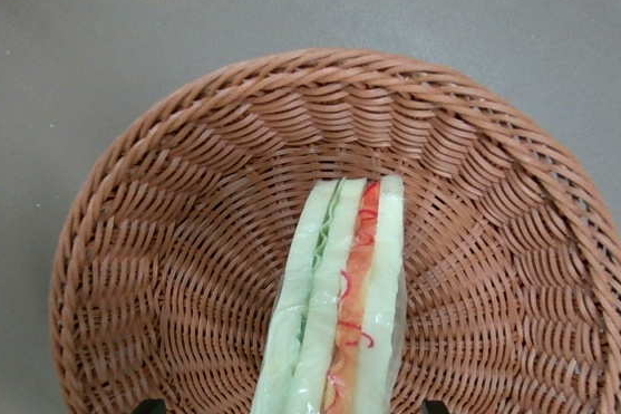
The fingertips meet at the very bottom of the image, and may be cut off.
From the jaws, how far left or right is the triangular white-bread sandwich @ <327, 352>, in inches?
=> Right 0.4 inches
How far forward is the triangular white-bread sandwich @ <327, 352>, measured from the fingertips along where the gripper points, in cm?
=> 0.6 centimeters
